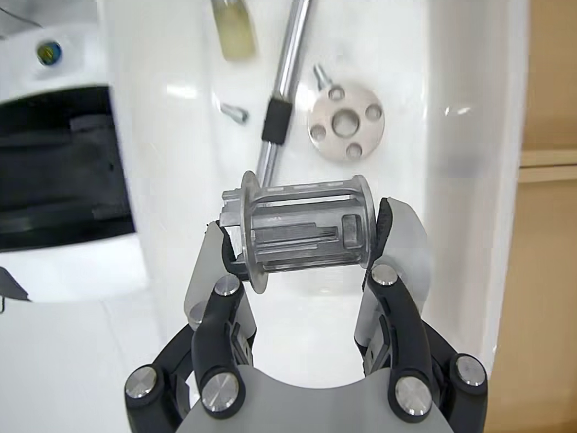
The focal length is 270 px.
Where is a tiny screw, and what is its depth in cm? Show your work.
Position in the image: (235, 112)
Edges: (220, 105), (248, 119)
Size in pixels = √((248 − 220)² + (119 − 105)²) = 31 px
Actual size ≈ 2.4 cm
Distance = focal length × actual size / size in pixels = 270 × 2.4 / 31 = 20.9 cm
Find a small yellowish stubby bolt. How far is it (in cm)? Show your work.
Position in the image: (232, 25)
Edges: (214, 18), (248, 11)
Size in pixels = √((248 − 214)² + (18 − 11)²) = 35 px
Actual size ≈ 2.5 cm
Distance = focal length × actual size / size in pixels = 270 × 2.5 / 35 = 19.3 cm
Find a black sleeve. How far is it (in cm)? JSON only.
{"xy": [278, 121], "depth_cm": 20.0}
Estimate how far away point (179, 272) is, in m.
0.25
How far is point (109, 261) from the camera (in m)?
0.51
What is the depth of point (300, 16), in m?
0.19
